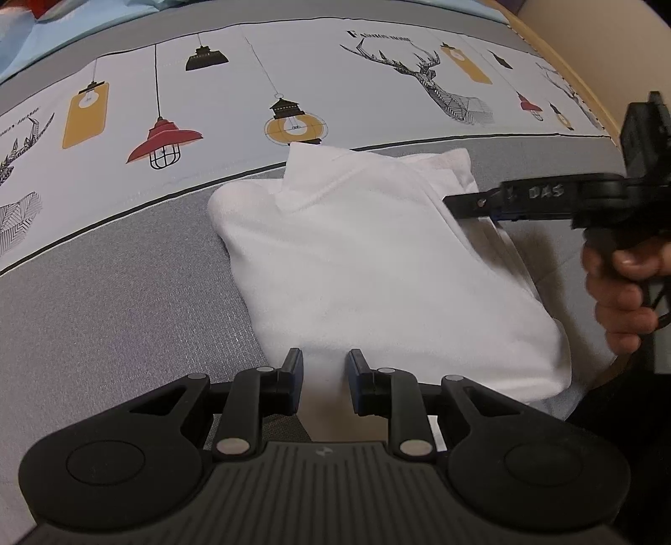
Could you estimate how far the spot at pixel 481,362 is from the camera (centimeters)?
17.9 centimeters

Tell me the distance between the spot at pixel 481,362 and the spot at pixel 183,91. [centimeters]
39.9 centimeters

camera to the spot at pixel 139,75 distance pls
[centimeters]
29.1 centimeters

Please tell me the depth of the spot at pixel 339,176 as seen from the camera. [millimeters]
201 millimeters

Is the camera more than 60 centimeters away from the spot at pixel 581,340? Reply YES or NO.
NO

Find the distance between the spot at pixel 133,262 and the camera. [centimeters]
22.0 centimeters

